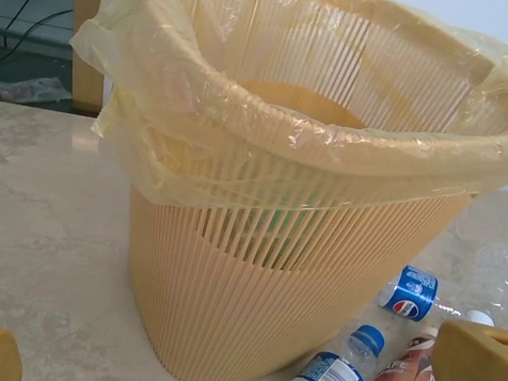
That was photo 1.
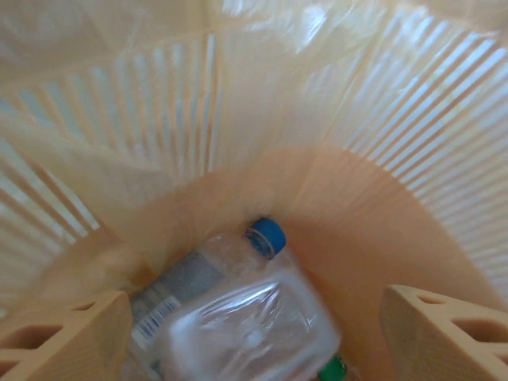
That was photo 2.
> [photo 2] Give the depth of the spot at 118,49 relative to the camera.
7.0 centimetres
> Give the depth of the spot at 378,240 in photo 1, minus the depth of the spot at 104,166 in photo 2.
15.6 centimetres
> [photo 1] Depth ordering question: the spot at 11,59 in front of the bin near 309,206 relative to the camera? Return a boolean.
false
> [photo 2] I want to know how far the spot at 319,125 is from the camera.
15.7 centimetres
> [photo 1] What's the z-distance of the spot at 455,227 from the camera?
69.2 centimetres
